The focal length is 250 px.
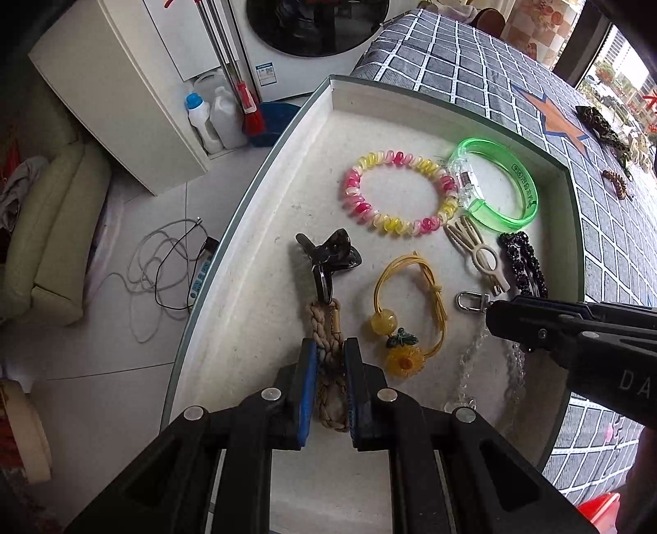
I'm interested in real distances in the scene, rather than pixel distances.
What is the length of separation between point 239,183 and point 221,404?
84.5 centimetres

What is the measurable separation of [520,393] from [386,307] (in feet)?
0.36

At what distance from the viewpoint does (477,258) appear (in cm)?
13.7

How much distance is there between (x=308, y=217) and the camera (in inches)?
5.93

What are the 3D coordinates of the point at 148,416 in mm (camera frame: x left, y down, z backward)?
(635, 473, -617)

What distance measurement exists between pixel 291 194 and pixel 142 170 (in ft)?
2.97

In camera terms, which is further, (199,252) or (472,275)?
(199,252)

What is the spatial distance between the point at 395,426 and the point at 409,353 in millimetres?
58

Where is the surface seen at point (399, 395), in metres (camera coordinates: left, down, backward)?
(-0.023, 0.038, -0.077)

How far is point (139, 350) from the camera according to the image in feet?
2.21

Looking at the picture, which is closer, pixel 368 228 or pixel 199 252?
pixel 368 228

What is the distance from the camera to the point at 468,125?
145 millimetres

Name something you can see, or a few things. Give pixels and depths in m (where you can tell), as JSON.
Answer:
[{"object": "green bangle", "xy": [497, 192]}, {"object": "chain", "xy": [472, 357]}, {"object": "yellow sunflower hair tie", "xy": [410, 311]}, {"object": "pink-yellow spiral bracelet", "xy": [393, 192]}, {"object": "beige rabbit clip", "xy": [480, 255], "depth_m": 0.136}, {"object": "beige tray", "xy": [287, 173], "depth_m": 0.150}]

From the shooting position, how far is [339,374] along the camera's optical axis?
0.400 ft

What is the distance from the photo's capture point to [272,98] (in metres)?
0.85

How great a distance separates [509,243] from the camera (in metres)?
0.14

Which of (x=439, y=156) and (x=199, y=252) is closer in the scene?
(x=439, y=156)

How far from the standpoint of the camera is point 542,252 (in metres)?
0.14
